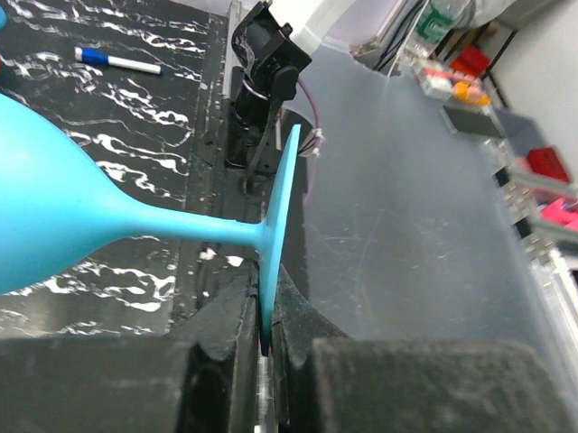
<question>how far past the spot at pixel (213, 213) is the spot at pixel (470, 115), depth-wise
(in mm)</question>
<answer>349</answer>
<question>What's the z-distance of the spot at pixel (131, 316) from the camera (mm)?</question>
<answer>354</answer>
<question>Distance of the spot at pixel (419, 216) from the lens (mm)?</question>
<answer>589</answer>
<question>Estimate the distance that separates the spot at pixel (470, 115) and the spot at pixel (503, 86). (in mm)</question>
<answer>2266</answer>
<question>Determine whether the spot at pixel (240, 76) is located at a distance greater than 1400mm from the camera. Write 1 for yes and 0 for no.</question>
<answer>0</answer>
